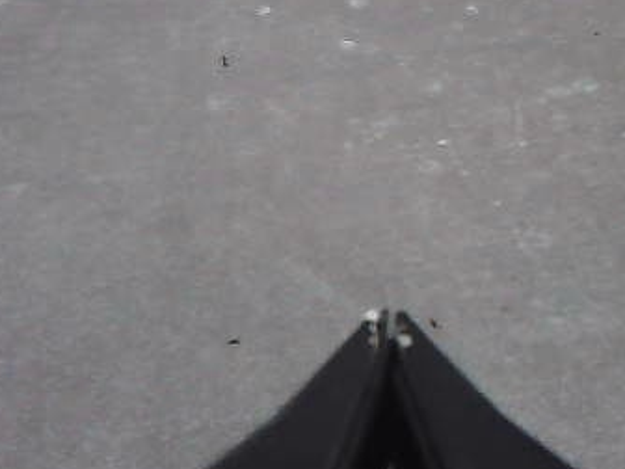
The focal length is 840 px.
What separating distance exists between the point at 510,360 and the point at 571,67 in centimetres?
24.9

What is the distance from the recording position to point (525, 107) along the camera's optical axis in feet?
1.469

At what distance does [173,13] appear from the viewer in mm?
579

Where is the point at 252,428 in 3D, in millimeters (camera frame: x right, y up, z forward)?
(-19, -62, 280)

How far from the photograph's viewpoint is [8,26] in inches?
22.53

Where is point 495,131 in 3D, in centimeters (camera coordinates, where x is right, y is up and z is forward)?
(9.5, 5.3, 42.9)

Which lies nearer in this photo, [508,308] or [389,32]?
[508,308]

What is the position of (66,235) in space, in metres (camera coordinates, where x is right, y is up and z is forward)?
(-0.105, 0.000, 0.375)

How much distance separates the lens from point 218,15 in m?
0.572

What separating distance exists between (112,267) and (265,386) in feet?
0.314

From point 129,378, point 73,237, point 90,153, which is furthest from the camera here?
point 90,153

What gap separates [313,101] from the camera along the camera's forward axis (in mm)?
466

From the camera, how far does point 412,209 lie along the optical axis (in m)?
0.376

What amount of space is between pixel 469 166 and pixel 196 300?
5.86 inches

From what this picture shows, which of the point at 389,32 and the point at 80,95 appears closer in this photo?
the point at 80,95

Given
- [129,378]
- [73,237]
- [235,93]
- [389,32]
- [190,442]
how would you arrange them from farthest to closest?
[389,32], [235,93], [73,237], [129,378], [190,442]

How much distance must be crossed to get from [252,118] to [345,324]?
0.171 meters

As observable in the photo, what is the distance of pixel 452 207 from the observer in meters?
0.376

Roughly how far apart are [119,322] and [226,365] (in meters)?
0.048

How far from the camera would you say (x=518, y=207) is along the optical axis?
1.222 ft

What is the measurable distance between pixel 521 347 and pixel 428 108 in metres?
0.185

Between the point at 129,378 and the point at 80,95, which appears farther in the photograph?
the point at 80,95

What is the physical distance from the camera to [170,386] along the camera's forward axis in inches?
11.79
